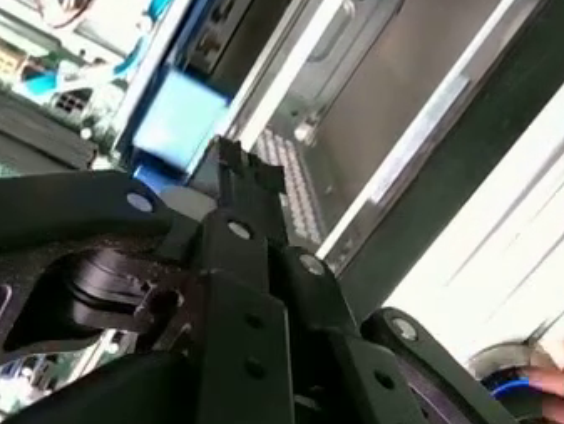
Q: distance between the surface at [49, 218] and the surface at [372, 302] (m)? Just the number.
0.149
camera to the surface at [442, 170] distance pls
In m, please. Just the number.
0.205
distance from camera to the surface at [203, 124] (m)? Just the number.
0.209
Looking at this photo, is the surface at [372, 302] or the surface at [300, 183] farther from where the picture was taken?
surface at [300, 183]
